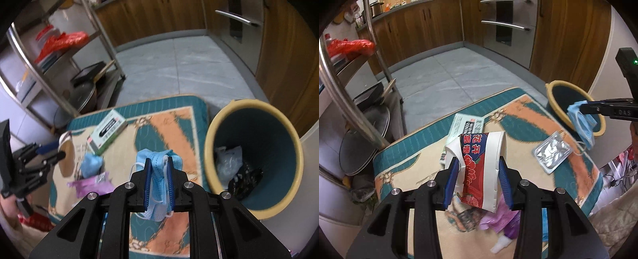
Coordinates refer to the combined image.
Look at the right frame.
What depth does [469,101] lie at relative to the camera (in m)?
0.696

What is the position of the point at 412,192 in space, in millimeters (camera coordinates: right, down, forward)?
(-44, 43, 68)

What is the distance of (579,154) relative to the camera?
0.226m

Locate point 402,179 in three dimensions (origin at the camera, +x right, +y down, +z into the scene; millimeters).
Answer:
(-164, 106, 220)

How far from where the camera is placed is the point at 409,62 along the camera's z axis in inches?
44.89

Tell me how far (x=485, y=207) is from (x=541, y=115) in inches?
11.02

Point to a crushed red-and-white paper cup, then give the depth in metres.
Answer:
[478, 167], 0.119 metres

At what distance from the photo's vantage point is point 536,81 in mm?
715

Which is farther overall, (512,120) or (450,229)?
(512,120)

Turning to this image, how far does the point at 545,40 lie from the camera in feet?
1.518

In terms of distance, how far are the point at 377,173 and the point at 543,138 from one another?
0.426 meters

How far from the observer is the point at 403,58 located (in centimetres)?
106.0

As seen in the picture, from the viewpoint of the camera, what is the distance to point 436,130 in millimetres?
291

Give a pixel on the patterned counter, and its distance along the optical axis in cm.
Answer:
[414,151], 25.9 cm

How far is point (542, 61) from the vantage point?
0.573m

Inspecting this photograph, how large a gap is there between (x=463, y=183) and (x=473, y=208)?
0.330 ft

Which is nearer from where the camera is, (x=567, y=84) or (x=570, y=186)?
(x=570, y=186)

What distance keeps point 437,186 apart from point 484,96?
69.0 cm

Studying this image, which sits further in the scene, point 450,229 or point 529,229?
point 450,229
